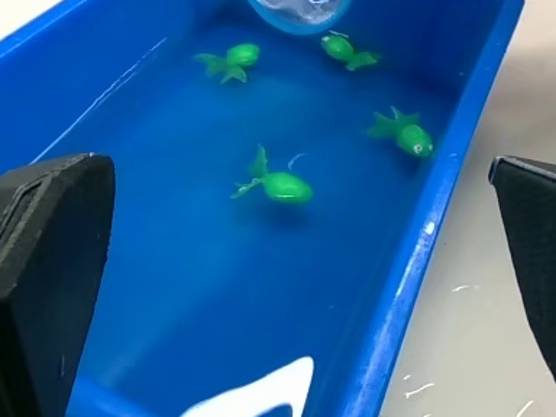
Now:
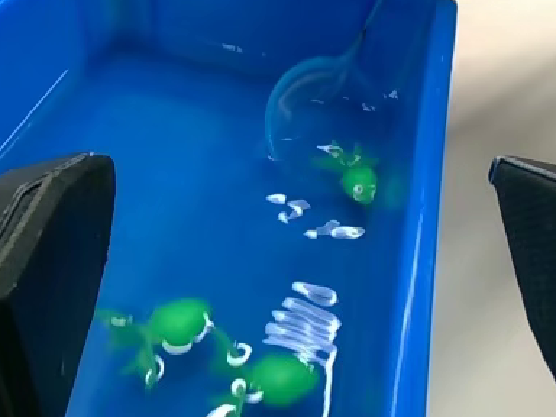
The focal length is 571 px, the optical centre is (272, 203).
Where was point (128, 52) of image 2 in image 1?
[230, 24]
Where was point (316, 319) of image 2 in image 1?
moved
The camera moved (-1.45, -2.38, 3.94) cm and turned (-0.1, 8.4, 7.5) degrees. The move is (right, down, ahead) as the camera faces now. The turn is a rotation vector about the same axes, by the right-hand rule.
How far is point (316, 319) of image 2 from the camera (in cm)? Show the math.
Same point in image 1: it moved, so can't triangulate
Depth by eye ≈ 21.0 cm
